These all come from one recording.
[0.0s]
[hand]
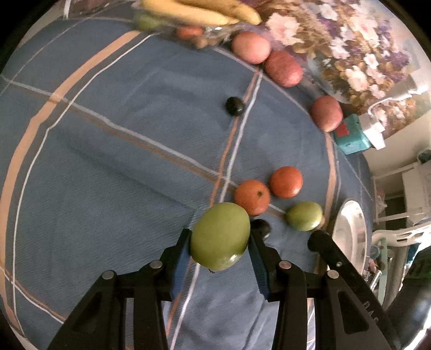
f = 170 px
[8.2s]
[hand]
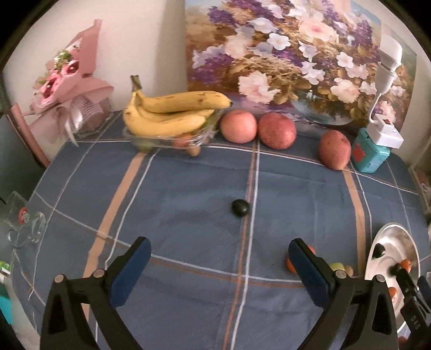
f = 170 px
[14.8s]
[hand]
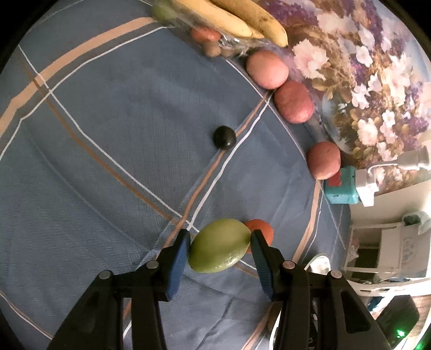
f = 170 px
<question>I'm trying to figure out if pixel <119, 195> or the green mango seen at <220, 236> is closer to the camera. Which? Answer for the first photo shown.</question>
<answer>The green mango seen at <220, 236></answer>
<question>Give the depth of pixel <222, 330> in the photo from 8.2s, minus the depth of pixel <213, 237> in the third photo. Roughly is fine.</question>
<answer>41mm</answer>
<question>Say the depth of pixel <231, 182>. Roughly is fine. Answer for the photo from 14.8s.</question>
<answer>181mm</answer>
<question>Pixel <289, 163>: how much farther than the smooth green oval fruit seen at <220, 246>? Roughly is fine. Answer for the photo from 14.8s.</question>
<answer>143mm</answer>
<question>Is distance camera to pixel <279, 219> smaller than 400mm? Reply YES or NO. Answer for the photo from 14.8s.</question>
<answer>YES</answer>
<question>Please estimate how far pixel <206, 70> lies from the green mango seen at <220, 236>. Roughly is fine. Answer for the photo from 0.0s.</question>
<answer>220mm</answer>
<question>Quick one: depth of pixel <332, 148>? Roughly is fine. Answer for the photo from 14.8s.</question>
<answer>255mm</answer>
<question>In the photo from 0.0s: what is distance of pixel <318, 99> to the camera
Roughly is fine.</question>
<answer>262mm</answer>
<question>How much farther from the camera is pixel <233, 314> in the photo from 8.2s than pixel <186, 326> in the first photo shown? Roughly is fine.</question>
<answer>41mm</answer>
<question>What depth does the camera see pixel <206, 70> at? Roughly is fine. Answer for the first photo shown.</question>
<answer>191mm</answer>
